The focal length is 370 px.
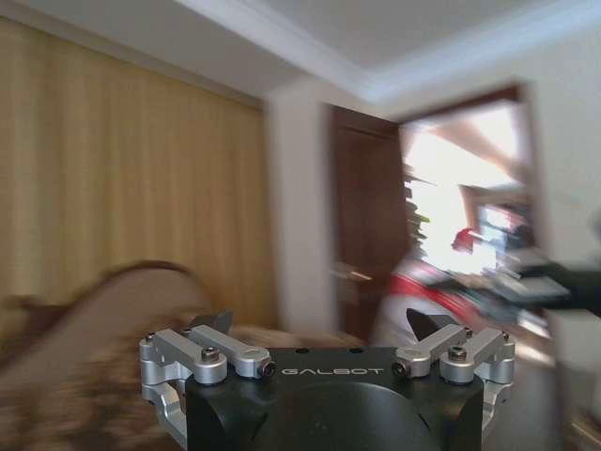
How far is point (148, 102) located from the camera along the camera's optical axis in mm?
2046

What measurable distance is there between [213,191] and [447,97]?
1584 mm

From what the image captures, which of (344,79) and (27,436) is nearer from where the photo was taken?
(27,436)

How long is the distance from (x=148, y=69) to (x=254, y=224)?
3.693ft

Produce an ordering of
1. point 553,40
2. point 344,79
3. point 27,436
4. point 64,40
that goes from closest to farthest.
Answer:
1. point 27,436
2. point 64,40
3. point 553,40
4. point 344,79

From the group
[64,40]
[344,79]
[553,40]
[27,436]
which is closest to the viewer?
[27,436]

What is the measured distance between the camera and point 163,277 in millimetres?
1622

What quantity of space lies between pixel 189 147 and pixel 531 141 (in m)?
1.95

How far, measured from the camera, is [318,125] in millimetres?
2339

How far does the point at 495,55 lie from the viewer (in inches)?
84.45

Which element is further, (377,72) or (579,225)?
(377,72)

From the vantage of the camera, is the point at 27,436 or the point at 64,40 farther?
the point at 64,40

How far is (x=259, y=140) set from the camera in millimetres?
2690

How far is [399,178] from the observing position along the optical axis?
254.6 cm

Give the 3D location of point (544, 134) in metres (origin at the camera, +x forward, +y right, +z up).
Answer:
(1.998, 1.318, 0.518)

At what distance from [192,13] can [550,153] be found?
1.93 metres

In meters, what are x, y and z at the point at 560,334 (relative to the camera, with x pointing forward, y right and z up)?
(1.901, 1.338, -0.539)

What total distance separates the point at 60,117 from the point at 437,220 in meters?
2.47

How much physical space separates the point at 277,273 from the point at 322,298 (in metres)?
0.47

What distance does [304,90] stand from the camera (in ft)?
7.93

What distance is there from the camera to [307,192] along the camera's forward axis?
7.877 ft

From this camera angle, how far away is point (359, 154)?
232.0 centimetres

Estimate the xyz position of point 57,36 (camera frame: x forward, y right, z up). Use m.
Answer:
(1.712, -1.137, 0.903)
